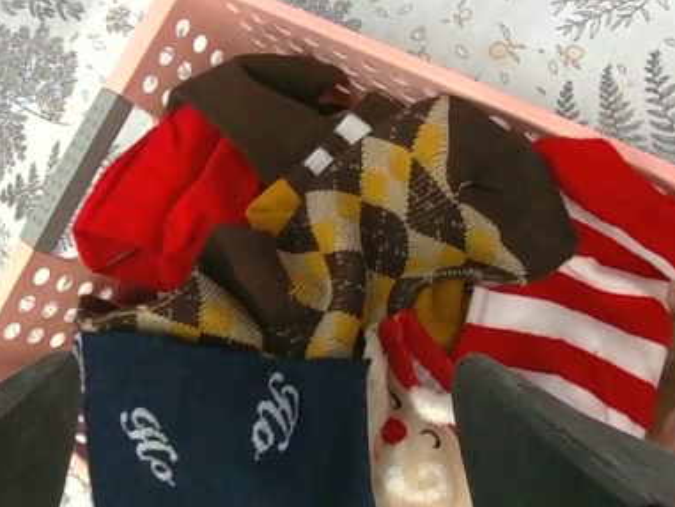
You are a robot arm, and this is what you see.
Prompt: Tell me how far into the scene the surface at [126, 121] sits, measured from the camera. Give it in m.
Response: Approximately 0.342 m.

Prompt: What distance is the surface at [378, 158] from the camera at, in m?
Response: Roughly 0.299 m.

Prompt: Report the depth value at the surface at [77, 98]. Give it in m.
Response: Maybe 0.452 m.

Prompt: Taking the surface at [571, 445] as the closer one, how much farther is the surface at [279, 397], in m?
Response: Estimated 0.176 m.

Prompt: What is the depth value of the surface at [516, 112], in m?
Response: Approximately 0.277 m.

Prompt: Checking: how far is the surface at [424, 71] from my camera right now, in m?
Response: Looks like 0.292 m.

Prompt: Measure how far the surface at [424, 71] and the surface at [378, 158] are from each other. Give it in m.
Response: About 0.036 m, straight-line.

